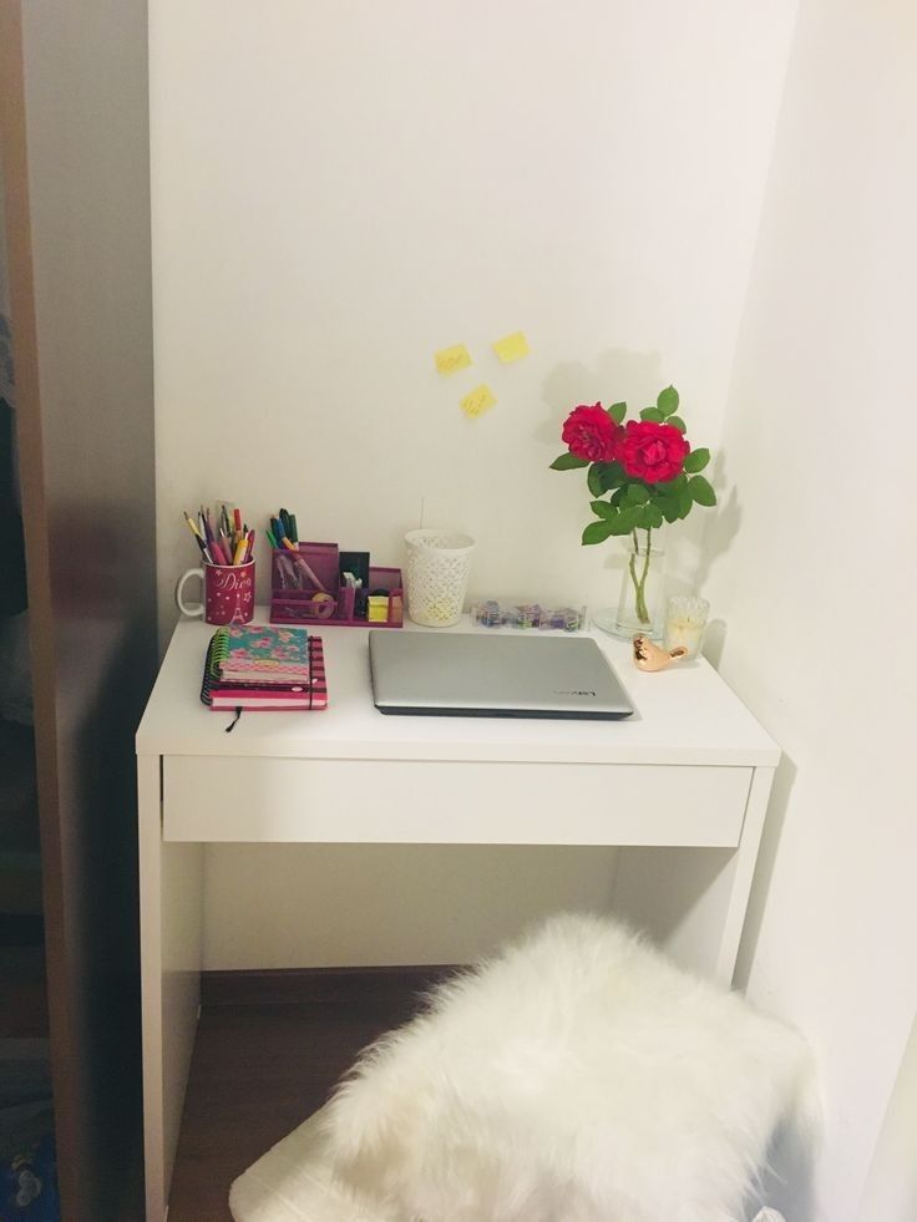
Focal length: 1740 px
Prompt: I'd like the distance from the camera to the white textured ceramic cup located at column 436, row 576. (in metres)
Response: It's roughly 2.634 m from the lens.

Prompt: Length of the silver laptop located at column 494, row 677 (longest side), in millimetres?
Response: Approximately 358 mm.

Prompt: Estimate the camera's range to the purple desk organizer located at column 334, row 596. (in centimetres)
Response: Estimated at 267.1 cm.

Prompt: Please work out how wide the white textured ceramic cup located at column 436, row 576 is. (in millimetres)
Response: 95 mm

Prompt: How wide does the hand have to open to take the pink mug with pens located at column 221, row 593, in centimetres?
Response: Just about 11.5 cm.

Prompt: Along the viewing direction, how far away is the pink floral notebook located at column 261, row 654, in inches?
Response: The depth is 95.7 in.

